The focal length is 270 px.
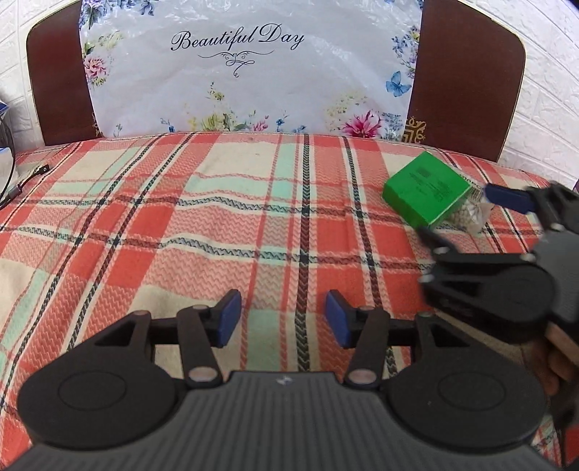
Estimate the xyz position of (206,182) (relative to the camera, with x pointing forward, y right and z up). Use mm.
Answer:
(239, -70, 48)

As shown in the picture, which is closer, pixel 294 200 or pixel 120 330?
pixel 120 330

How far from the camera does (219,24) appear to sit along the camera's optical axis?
0.824ft

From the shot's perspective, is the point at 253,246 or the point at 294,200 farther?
the point at 294,200

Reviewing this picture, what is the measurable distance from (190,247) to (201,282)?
0.101 feet

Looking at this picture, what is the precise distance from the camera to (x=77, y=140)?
13.89 inches

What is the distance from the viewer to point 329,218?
21.3cm

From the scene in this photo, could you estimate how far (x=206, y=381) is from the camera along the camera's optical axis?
2.30 inches

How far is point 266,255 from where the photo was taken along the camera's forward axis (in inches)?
7.19

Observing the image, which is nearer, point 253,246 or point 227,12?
point 253,246

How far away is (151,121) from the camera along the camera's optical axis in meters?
0.343

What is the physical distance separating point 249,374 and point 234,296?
0.073m

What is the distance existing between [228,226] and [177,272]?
2.10 inches

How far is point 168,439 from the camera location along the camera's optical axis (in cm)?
3.9

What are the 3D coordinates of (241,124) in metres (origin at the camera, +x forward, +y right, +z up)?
(0.351, -0.057, 0.152)

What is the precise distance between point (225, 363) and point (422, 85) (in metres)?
0.386

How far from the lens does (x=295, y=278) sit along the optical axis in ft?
0.561
